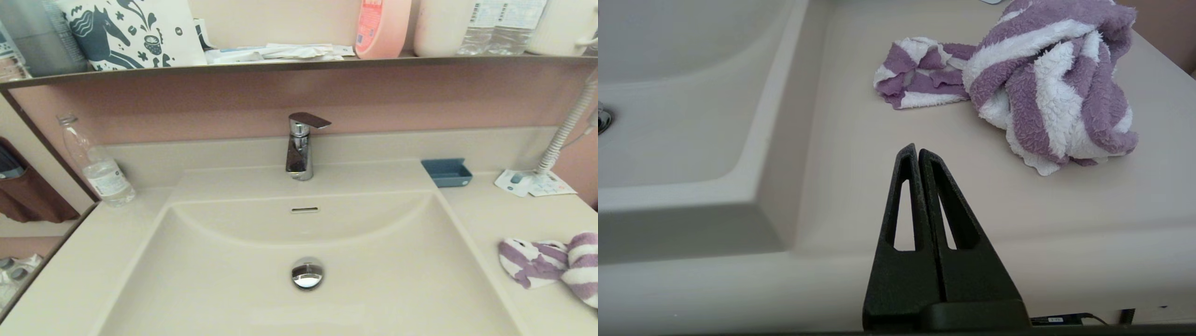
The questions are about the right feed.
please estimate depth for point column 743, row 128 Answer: Point column 743, row 128 sits about 30.5 centimeters away.
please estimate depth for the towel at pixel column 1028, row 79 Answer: The towel at pixel column 1028, row 79 sits about 20.6 centimeters away.
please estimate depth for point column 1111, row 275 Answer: Point column 1111, row 275 sits about 18.2 centimeters away.
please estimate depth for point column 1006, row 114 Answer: Point column 1006, row 114 sits about 23.3 centimeters away.
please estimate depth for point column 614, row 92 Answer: Point column 614, row 92 sits about 38.8 centimeters away.
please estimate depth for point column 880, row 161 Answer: Point column 880, row 161 sits about 24.5 centimeters away.
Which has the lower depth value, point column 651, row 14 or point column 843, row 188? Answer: Looks like point column 843, row 188.
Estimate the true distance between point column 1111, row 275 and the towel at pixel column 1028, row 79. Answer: They're about 13.6 centimeters apart.
